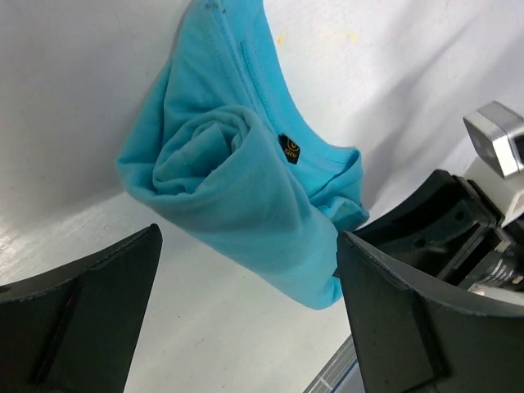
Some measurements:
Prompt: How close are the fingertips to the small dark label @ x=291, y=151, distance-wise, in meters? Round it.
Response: 0.10 m

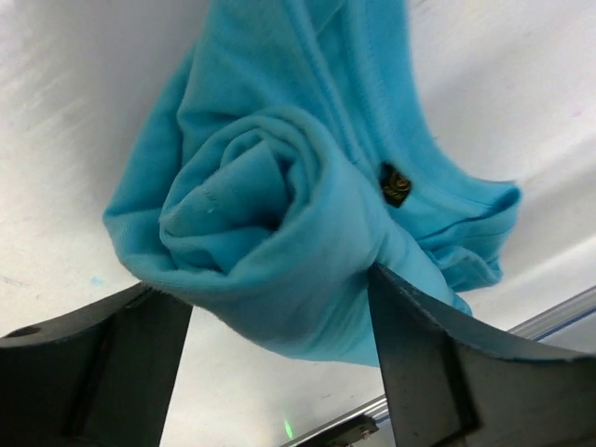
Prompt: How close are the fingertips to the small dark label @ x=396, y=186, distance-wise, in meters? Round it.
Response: 0.06 m

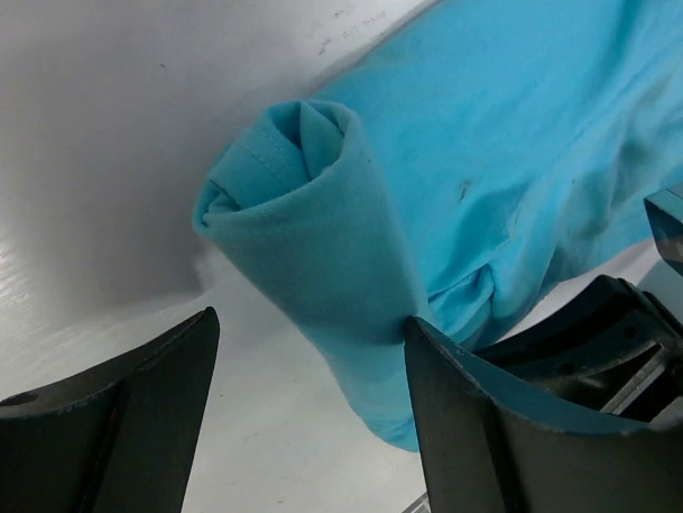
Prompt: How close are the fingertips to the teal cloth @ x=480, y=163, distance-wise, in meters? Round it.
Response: 0.11 m

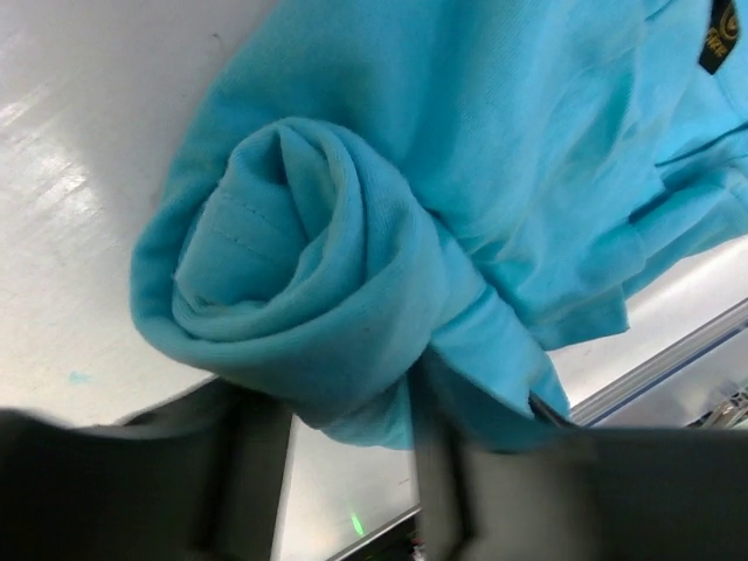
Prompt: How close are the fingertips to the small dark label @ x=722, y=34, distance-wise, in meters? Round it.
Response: 0.15 m

